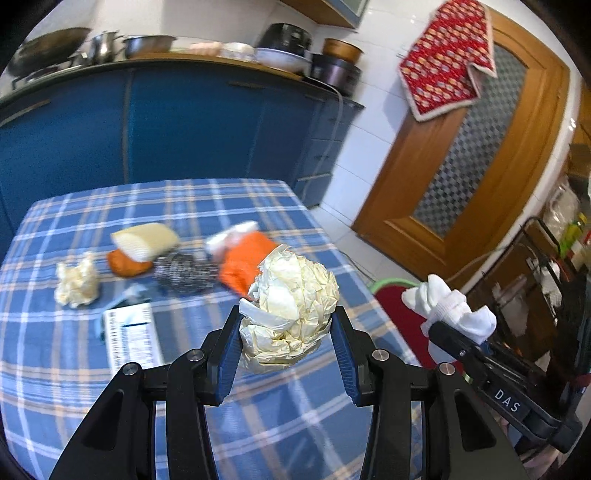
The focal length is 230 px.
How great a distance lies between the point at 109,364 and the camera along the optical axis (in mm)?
141

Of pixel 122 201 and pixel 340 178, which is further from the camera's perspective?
pixel 340 178

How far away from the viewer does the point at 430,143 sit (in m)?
0.949

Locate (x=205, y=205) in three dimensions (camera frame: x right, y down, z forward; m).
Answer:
(-0.138, -0.077, 0.350)

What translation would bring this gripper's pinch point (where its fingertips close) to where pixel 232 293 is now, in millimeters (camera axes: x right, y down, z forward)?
(-64, 11, 116)

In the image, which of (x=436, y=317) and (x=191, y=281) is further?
(x=191, y=281)

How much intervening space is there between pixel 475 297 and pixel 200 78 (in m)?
1.062

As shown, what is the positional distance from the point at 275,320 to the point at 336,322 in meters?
0.030

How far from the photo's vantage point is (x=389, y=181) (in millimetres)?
1183

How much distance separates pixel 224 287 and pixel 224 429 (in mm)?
153

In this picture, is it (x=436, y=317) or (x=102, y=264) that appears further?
(x=102, y=264)

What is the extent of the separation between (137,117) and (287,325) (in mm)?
597

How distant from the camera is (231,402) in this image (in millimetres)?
160

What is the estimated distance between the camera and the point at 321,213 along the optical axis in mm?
1564

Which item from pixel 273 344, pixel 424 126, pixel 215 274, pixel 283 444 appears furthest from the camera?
pixel 424 126

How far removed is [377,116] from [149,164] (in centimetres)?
123.3

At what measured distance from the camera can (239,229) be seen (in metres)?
0.278

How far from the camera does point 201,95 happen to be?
0.486 meters

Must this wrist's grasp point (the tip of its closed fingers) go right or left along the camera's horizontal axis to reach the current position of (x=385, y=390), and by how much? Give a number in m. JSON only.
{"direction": "right", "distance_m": 0.030}

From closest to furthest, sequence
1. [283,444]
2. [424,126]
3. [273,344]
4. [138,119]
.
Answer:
[273,344], [283,444], [138,119], [424,126]

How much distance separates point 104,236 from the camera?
0.239 metres

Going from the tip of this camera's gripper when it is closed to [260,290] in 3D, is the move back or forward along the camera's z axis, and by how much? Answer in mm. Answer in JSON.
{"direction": "back", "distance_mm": 24}

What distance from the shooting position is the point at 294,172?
111.3 centimetres

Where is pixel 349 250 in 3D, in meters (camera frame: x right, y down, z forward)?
(0.359, -0.014, 1.353)

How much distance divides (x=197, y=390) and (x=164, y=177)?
2.219 ft

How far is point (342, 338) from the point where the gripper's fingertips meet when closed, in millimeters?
45

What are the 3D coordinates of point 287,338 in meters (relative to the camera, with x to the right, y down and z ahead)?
(-0.001, 0.040, 0.100)
